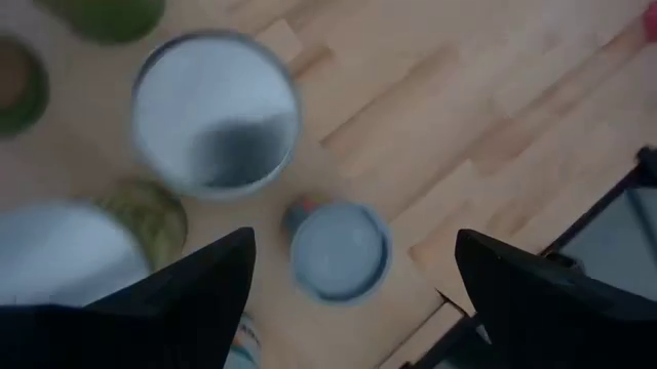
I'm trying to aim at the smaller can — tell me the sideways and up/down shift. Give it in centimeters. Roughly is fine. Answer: left 1 cm; down 5 cm
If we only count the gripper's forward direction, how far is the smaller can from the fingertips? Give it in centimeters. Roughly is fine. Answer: around 8 cm
